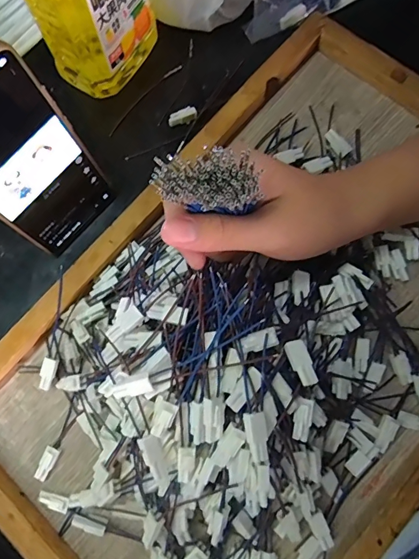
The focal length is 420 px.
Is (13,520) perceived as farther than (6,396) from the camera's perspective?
No

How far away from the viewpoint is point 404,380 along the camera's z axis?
32.7 centimetres

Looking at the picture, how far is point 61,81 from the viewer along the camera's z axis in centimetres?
38.7

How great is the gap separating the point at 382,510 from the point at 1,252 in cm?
35.8

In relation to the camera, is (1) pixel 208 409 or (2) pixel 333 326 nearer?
(1) pixel 208 409

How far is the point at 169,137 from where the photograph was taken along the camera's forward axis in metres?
0.375

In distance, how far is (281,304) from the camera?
0.298m

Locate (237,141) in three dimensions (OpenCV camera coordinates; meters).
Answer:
(0.025, -0.126, 0.379)

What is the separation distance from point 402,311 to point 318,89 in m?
0.210

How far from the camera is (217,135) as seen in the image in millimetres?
355

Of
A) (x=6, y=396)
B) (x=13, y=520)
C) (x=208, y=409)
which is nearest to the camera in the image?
(x=208, y=409)

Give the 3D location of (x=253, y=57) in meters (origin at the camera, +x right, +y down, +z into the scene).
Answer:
(0.042, -0.214, 0.397)

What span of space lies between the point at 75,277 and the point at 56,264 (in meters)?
0.045

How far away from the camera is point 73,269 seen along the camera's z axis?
0.328 meters

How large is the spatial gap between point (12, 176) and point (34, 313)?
0.114 meters

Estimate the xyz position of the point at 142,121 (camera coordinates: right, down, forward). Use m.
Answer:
(-0.066, -0.153, 0.392)

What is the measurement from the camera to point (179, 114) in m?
0.373

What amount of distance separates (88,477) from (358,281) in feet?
0.817

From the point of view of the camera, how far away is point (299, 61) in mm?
385

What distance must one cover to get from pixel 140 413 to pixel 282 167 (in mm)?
169

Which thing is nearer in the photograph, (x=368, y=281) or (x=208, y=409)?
(x=208, y=409)

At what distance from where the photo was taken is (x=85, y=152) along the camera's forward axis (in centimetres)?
30.3

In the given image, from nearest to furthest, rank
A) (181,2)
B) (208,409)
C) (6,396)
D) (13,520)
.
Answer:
(208,409), (13,520), (6,396), (181,2)
